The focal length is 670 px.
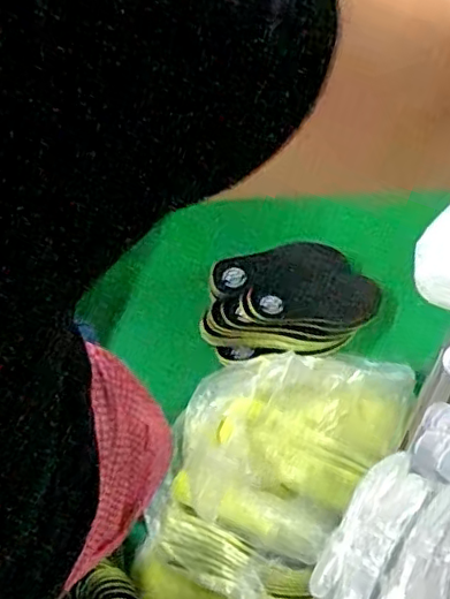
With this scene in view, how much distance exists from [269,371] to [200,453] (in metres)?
0.176

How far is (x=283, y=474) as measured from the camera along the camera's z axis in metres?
1.068

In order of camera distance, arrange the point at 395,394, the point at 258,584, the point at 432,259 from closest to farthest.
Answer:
the point at 432,259 → the point at 258,584 → the point at 395,394

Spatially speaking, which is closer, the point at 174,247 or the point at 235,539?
the point at 235,539

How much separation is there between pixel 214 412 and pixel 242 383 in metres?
0.068

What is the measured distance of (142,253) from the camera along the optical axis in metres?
1.312

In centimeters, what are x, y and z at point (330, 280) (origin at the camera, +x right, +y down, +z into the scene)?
(20.1, -3.6, 128.1)

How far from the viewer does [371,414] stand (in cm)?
112.6

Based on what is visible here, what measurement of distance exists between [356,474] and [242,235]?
0.497 meters

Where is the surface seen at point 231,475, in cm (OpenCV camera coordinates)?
(1.1, 28.4, 107.4)

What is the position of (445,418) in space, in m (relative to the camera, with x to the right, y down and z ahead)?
(0.327, 0.176, 0.992)

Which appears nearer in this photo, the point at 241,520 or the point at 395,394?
the point at 241,520

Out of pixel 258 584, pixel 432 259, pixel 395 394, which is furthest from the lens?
pixel 395 394

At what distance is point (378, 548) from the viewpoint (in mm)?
882

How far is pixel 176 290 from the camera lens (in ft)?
4.294

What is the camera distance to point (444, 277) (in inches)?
35.75

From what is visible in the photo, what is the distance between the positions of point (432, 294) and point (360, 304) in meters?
0.331

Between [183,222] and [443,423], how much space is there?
0.618m

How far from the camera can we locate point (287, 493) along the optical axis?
42.05 inches

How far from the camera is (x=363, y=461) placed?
1.082 metres

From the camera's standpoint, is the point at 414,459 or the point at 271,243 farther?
the point at 271,243

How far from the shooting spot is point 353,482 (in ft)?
3.548

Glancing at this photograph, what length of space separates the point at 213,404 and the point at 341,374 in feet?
0.736
